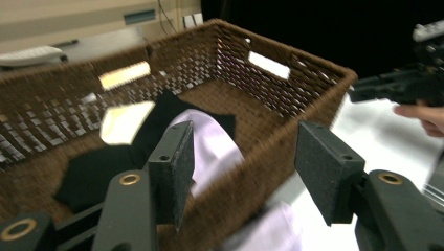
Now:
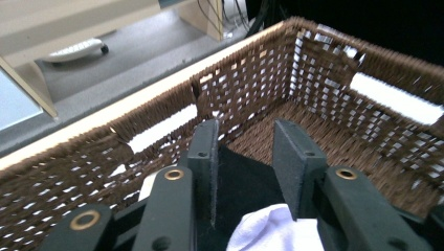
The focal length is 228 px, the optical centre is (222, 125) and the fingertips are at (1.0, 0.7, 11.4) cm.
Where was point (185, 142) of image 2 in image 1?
[139, 89]
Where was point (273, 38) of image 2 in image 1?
[203, 29]
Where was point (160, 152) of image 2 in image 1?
[120, 91]
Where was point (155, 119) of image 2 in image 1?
[120, 65]
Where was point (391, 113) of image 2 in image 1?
[270, 75]
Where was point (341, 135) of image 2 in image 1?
[249, 97]
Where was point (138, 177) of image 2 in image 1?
[103, 106]
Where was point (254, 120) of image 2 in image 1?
[192, 88]
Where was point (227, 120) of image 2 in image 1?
[170, 80]
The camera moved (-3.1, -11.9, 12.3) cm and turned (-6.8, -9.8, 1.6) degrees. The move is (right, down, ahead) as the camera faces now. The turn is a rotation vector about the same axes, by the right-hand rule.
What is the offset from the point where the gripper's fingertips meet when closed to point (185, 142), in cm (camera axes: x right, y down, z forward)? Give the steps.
Match in image 1: (139, 89)
Lens distortion: small
With the camera's turn undone = (139, 89) rotated by (6.8, 9.8, -1.6) degrees = (178, 65)
Shift in y = 65 - 142 = -77 px
Pixels from centre = 65 - 125 = -60 px
Depth = (focal length * move down - pixels from centre * move ahead) / shift = (228 * (-11.9) - (-60) * 12.3) / (-77) = (-2713.2 - (-738)) / (-77) = -1975.2 / (-77) = 25.7 cm
Right of the camera = (x - centre x) * depth / focal length = (185 - 222) * 25.7 / 228 = -4.2 cm
Down from the camera = (y - centre y) * depth / focal length = (142 - 125) * 25.7 / 228 = 1.9 cm
Offset = (right, down, depth) - fingertips = (-4.2, 1.9, 25.7) - (1.0, 0.7, 11.4) = (-5.2, 1.2, 14.3) cm
If I closed now, would that point be between the fingertips? no
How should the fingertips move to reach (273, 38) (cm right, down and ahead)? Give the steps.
Match in image 1: (203, 29)
Lens distortion: small
With the camera's turn undone = (203, 29) rotated by (6.8, 9.8, -1.6) degrees = (239, -5)
Shift in y = -5 - 38 = -43 px
Pixels from centre = -5 - 125 = -130 px
Depth = (focal length * move down - pixels from centre * move ahead) / shift = (228 * (-11.9) - (-130) * 12.3) / (-43) = (-2713.2 - (-1599)) / (-43) = -1114.2 / (-43) = 25.9 cm
Right of the camera: about 5.9 cm
Down from the camera: about -10.0 cm
Offset = (right, down, depth) - fingertips = (5.9, -10.0, 25.9) - (1.0, 0.7, 11.4) = (4.9, -10.7, 14.5) cm
If I closed now, would that point be between the fingertips? no
